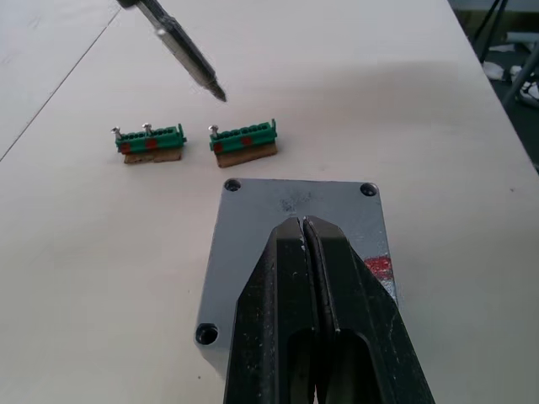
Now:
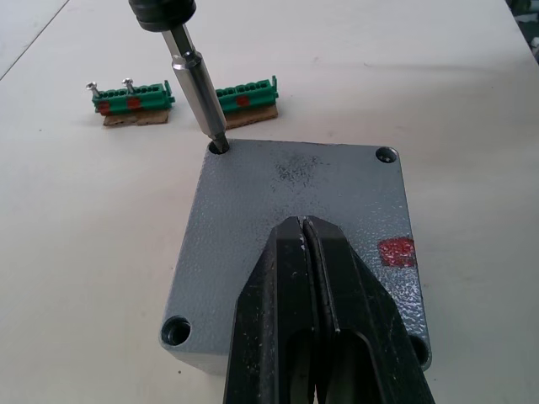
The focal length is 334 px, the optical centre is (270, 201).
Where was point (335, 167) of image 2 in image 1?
[325, 199]
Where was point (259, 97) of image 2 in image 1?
[261, 137]
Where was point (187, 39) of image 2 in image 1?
moved
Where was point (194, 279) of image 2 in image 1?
[218, 289]
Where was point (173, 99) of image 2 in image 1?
[185, 139]
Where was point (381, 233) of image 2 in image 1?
[366, 253]
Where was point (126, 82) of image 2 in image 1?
[145, 127]
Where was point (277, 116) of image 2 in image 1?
[276, 153]
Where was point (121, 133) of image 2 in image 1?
[140, 170]
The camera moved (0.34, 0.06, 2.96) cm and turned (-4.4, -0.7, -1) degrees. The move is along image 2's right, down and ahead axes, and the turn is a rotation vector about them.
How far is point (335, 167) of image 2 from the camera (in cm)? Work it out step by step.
Same point in image 1: (325, 199)
Lens distortion: small
With the camera's turn undone = (325, 199) rotated by (4.4, 0.7, 1) degrees = (330, 174)
Parallax in y = 174 - 167 = 7 px, too small to triangulate
Depth ≈ 11.6 cm
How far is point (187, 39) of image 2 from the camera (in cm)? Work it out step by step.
Same point in image 1: it moved, so can't triangulate
Depth ≈ 9.8 cm
